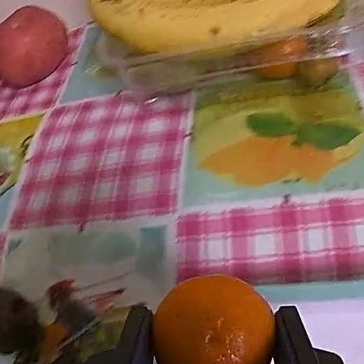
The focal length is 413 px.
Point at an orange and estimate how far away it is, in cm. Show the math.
Pixel: (215, 336)
Endpoints: (153, 336), (274, 336)
Size in pixels = 274 - 153 = 121 px
Real size ≈ 3.3 cm
Depth = focal length * real size / size in pixels = 413 * 3.3 / 121 = 11.3 cm
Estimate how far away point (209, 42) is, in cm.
22.9
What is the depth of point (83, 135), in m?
0.289
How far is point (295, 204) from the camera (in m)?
0.215
